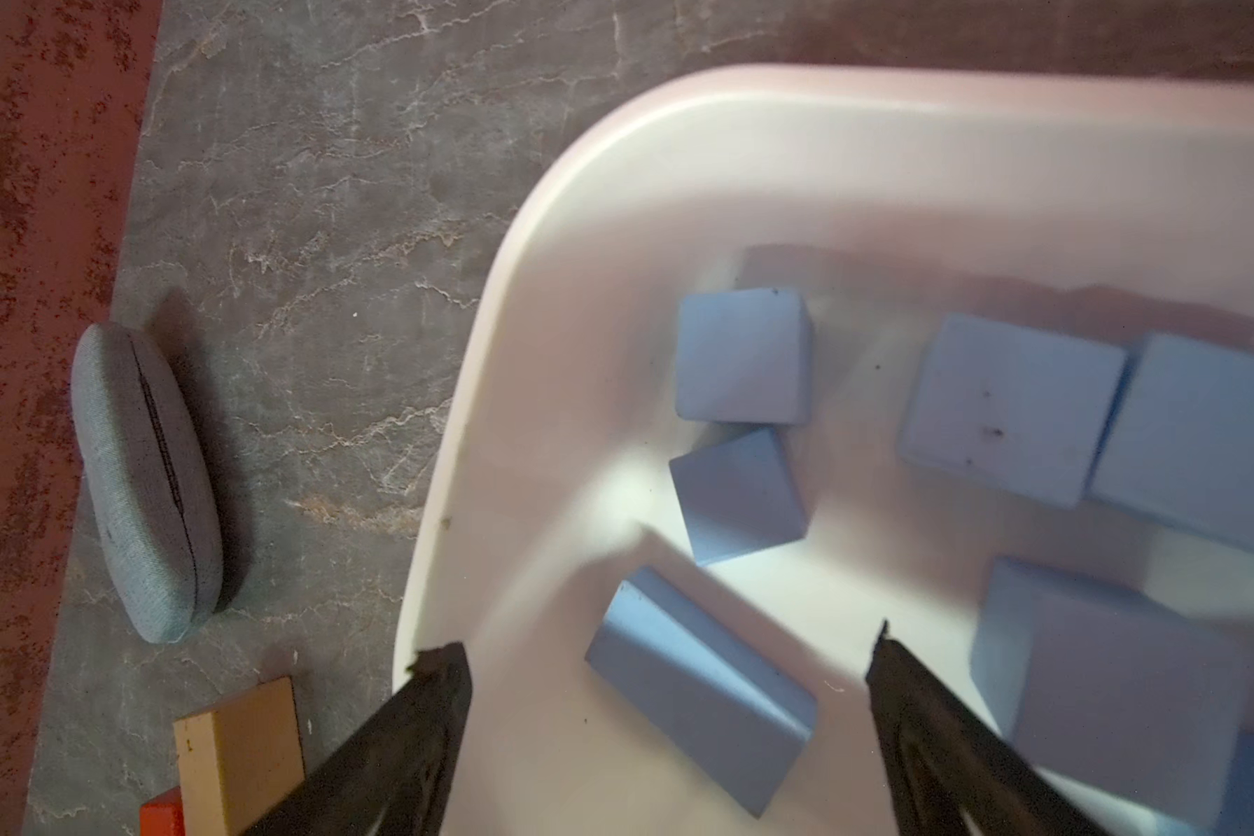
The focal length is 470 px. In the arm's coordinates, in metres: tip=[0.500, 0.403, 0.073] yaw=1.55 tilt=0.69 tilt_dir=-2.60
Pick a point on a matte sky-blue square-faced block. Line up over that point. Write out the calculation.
Matte sky-blue square-faced block: pixel (725, 706)
Where the gripper would land: (732, 608)
Offset right in the image ≈ 0.002 m
Offset up in the image ≈ -0.019 m
Image right, in the arm's axes = (cos(yaw), sin(yaw)) = (cos(1.55), sin(1.55)) = (0.021, 1.000)
Image up, in the arm's axes = (-sin(yaw), cos(yaw)) = (-1.000, 0.021)
Move = offset right · image right + offset up · image up = 0.002 · (0.021, 1.000) + (-0.019) · (-1.000, 0.021) = (0.019, 0.002) m
Goal = tip + move = (0.500, 0.403) + (0.019, 0.002) = (0.519, 0.405) m
Distance to move = √(0.019² + 0.002²) = 0.019 m
Already lined up (within 0.02 m)? 0.019 < 0.02, so yes
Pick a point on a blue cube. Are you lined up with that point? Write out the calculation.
Blue cube: pixel (744, 332)
Where the gripper would land: (732, 608)
Offset right in the image ≈ 0.013 m
Offset up in the image ≈ 0.069 m
Image right, in the arm's axes = (cos(yaw), sin(yaw)) = (cos(1.55), sin(1.55)) = (0.021, 1.000)
Image up, in the arm's axes = (-sin(yaw), cos(yaw)) = (-1.000, 0.021)
Move = offset right · image right + offset up · image up = 0.013 · (0.021, 1.000) + 0.069 · (-1.000, 0.021) = (-0.069, 0.014) m
Goal = tip + move = (0.500, 0.403) + (-0.069, 0.014) = (0.431, 0.417) m
Distance to move = √((-0.069)² + 0.014²) = 0.070 m
Lined up (within 0.02 m)? 0.070 ≥ 0.02, so no
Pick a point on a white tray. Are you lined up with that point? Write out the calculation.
White tray: pixel (1108, 210)
Where the gripper would land: (732, 608)
Offset right in the image ≈ 0.075 m
Offset up in the image ≈ 0.079 m
Image right, in the arm's axes = (cos(yaw), sin(yaw)) = (cos(1.55), sin(1.55)) = (0.021, 1.000)
Image up, in the arm's axes = (-sin(yaw), cos(yaw)) = (-1.000, 0.021)
Move = offset right · image right + offset up · image up = 0.075 · (0.021, 1.000) + 0.079 · (-1.000, 0.021) = (-0.077, 0.077) m
Goal = tip + move = (0.500, 0.403) + (-0.077, 0.077) = (0.423, 0.480) m
Distance to move = √((-0.077)² + 0.077²) = 0.109 m
Lined up (within 0.02 m)? 0.109 ≥ 0.02, so no
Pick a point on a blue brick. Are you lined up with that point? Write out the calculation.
Blue brick: pixel (739, 501)
Where the gripper would land: (732, 608)
Offset right in the image ≈ 0.006 m
Offset up in the image ≈ 0.031 m
Image right, in the arm's axes = (cos(yaw), sin(yaw)) = (cos(1.55), sin(1.55)) = (0.021, 1.000)
Image up, in the arm's axes = (-sin(yaw), cos(yaw)) = (-1.000, 0.021)
Move = offset right · image right + offset up · image up = 0.006 · (0.021, 1.000) + 0.031 · (-1.000, 0.021) = (-0.031, 0.007) m
Goal = tip + move = (0.500, 0.403) + (-0.031, 0.007) = (0.469, 0.410) m
Distance to move = √((-0.031)² + 0.007²) = 0.032 m
Lined up (within 0.02 m)? 0.032 ≥ 0.02, so no
